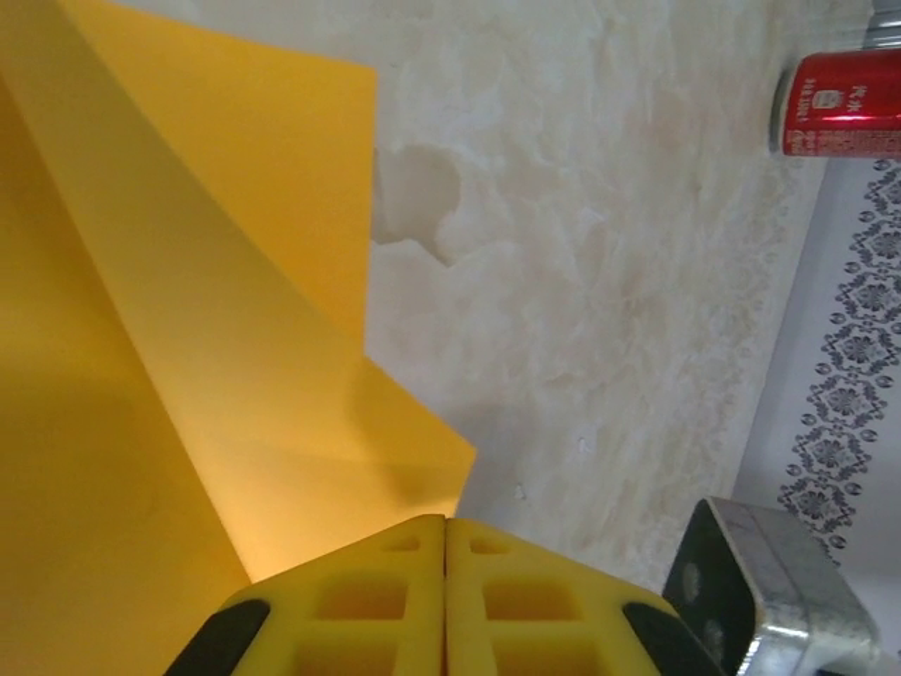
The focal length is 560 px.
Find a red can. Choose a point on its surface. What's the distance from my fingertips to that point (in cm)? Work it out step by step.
Where the fingertips would meet: at (446, 545), depth ~ 9.4 cm
Red can: at (836, 109), depth ~ 34.9 cm
Forward = object depth - fingertip depth = 34.9 - 9.4 = 25.5 cm
Right of the fingertips ~ 25.2 cm
Down from the fingertips ~ -18.3 cm
Distance = sqrt(forward**2 + right**2 + down**2) = sqrt(25.5**2 + 25.2**2 + (-18.3)**2) = 40.3 cm
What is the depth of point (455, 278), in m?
0.157
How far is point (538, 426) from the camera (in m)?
0.216
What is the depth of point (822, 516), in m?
0.601
